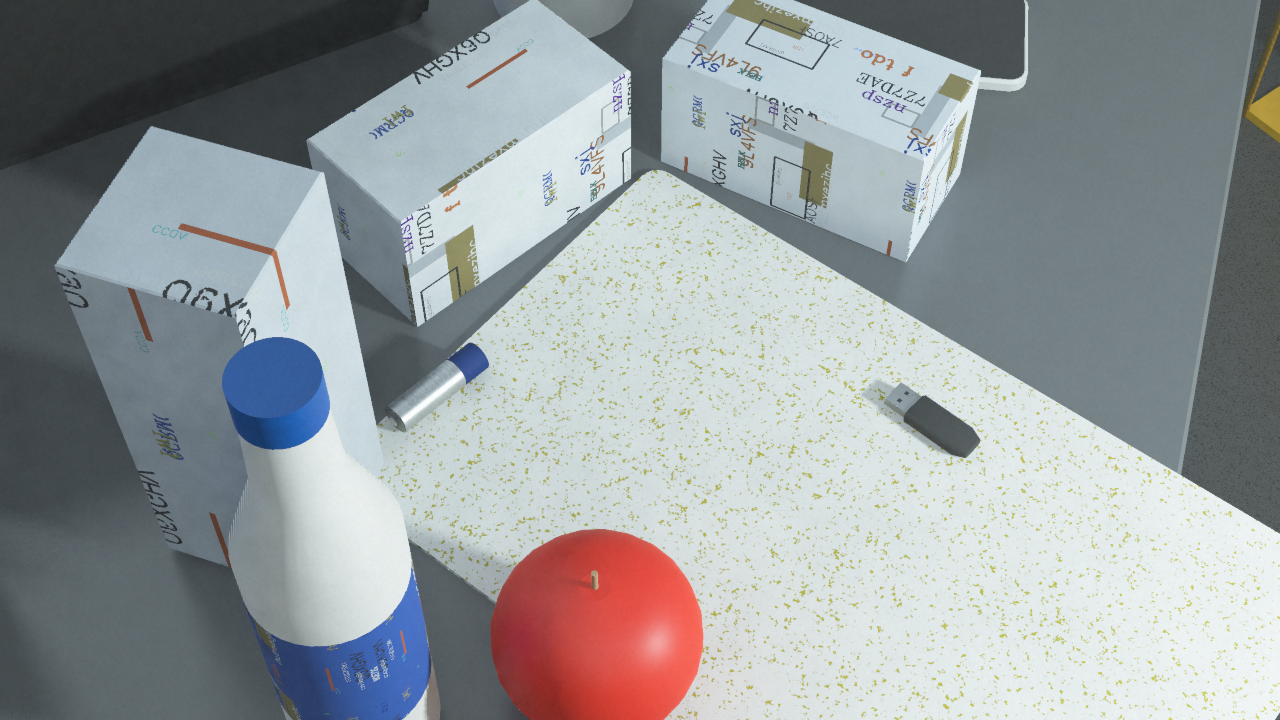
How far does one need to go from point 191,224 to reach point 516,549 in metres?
0.217

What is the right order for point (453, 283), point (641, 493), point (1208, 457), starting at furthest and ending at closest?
point (1208, 457) → point (453, 283) → point (641, 493)

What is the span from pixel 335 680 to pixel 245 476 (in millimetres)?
98

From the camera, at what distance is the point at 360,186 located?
0.807m

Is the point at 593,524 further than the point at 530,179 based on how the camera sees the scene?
No

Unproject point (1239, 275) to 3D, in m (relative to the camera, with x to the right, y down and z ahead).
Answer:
(0.614, -0.087, 1.891)

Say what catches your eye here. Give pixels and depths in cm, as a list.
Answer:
- bottle [321, 552]: 59.8 cm

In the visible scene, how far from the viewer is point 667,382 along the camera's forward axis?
0.833 meters

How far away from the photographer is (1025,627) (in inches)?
29.91

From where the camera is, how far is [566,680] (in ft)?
2.222

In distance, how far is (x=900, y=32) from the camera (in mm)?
957

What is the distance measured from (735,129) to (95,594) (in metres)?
0.355

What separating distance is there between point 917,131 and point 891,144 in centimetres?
1.5

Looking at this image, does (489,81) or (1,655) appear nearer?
(1,655)

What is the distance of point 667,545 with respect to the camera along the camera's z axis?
783mm

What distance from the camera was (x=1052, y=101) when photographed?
0.939 meters

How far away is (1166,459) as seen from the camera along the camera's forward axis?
0.811 metres

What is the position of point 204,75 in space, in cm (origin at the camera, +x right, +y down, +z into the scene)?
(-21.7, -14.2, 92.0)
